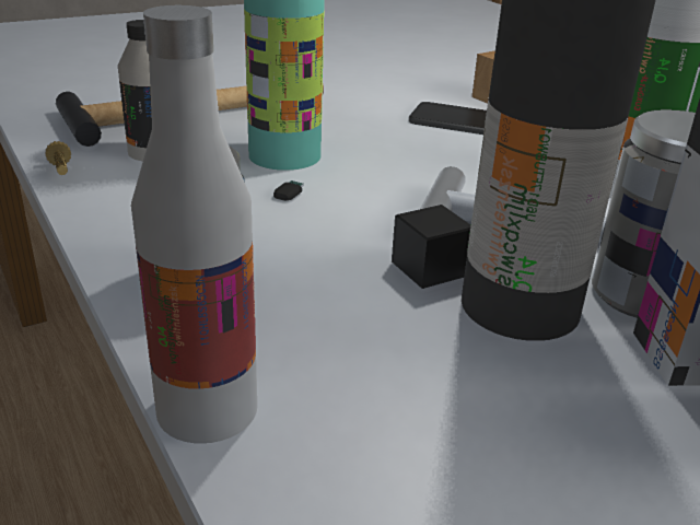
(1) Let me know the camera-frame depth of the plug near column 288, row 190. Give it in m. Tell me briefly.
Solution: Roughly 0.698 m.
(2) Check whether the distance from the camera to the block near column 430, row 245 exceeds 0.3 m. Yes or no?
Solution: Yes.
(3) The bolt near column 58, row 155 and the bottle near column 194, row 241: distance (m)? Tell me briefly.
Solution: Roughly 0.432 m in a straight line.
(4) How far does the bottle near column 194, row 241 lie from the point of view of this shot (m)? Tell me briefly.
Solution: Roughly 0.360 m from the viewpoint.
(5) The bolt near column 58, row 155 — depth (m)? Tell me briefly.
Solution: Depth: 0.727 m.
